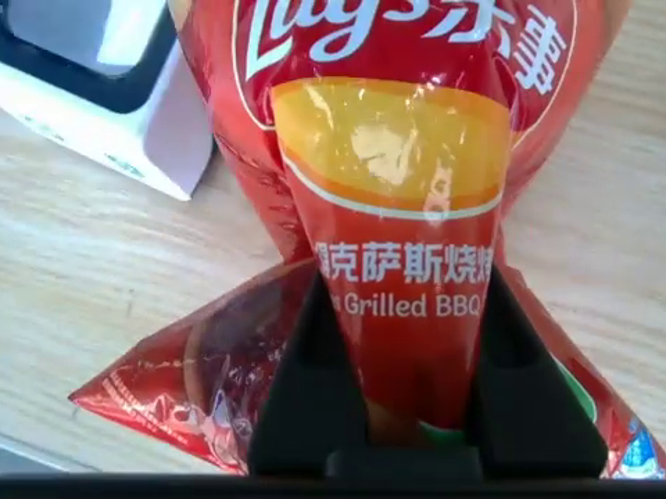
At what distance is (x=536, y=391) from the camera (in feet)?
0.23

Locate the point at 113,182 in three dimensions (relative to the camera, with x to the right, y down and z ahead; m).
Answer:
(-0.101, -0.031, 0.218)

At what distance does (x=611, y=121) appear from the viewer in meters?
0.20

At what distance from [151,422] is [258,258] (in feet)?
0.36

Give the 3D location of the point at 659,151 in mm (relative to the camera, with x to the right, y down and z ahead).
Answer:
(152, -45, 197)

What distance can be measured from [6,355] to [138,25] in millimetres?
153

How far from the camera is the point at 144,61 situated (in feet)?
0.53

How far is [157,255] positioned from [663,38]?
0.26 m

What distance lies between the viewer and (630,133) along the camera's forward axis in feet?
0.65

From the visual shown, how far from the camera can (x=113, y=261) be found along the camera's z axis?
0.689 feet

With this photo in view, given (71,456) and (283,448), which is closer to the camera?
(283,448)

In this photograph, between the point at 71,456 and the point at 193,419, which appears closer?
the point at 193,419

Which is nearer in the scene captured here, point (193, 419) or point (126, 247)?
point (193, 419)

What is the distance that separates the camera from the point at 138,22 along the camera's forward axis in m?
0.17

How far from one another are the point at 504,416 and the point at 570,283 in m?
0.15

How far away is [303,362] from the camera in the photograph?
0.258 ft

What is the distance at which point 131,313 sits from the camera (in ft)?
0.67

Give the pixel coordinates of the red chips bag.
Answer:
(390, 180)
